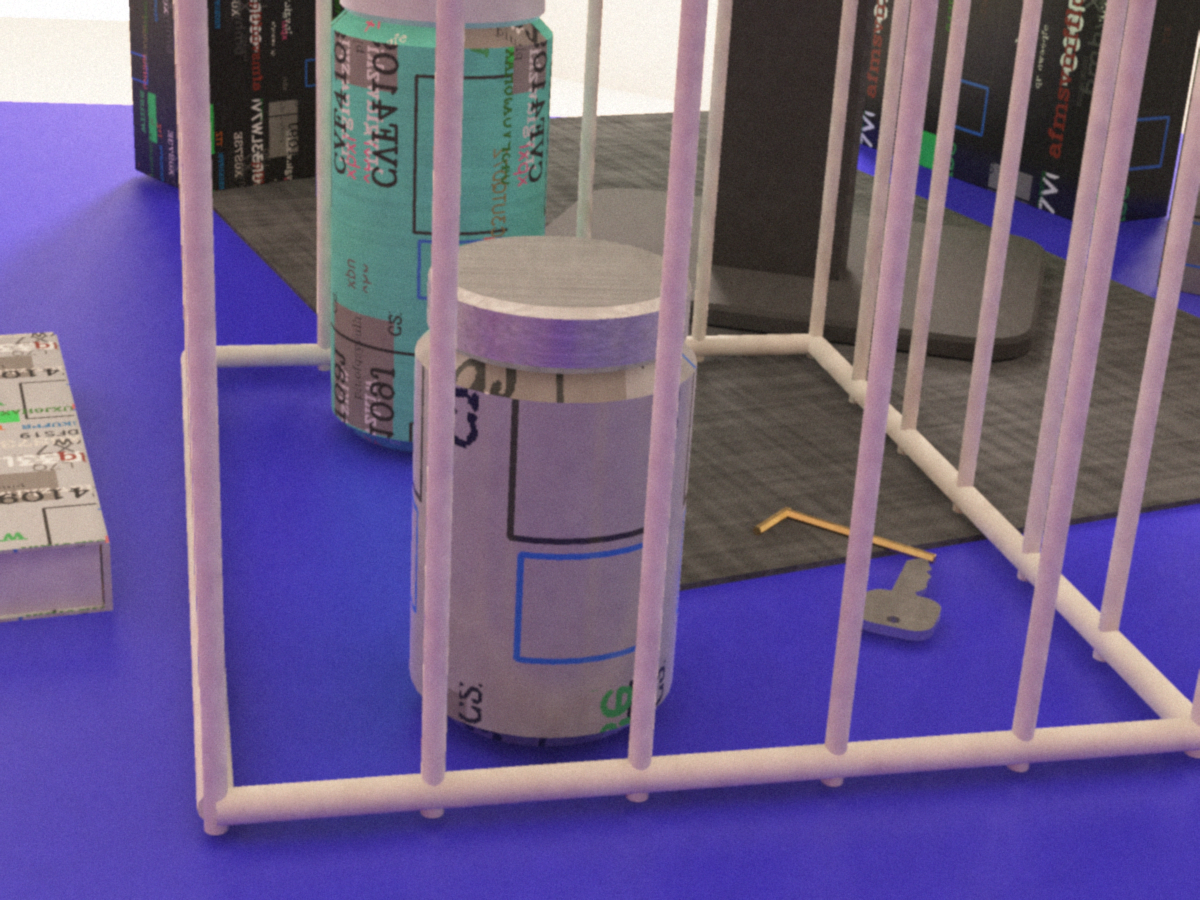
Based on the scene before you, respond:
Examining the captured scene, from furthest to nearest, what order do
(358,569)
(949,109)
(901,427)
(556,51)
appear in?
1. (556,51)
2. (901,427)
3. (949,109)
4. (358,569)

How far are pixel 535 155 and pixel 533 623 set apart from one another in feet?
0.672

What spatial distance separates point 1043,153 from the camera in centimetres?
93.9

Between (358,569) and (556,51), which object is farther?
(556,51)

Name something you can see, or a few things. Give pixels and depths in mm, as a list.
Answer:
- hex key (840, 531): 551 mm
- monitor (789, 201): 759 mm

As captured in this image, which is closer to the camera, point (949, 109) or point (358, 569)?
point (358, 569)

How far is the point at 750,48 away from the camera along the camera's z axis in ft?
2.429

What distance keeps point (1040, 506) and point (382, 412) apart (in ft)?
0.681

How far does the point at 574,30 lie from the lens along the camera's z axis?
463.1cm

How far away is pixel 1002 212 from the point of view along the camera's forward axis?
21.10 inches

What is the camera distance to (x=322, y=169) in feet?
2.074

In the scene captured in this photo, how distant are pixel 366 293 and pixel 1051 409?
21.3cm

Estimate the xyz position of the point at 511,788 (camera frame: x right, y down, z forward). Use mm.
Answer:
(-19, 74, 402)

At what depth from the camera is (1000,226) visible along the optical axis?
1.764ft

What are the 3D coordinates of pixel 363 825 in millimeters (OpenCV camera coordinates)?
(-52, 82, 402)

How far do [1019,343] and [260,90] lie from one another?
1.286 ft

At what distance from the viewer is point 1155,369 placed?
0.455 m

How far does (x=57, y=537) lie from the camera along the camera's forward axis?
479mm
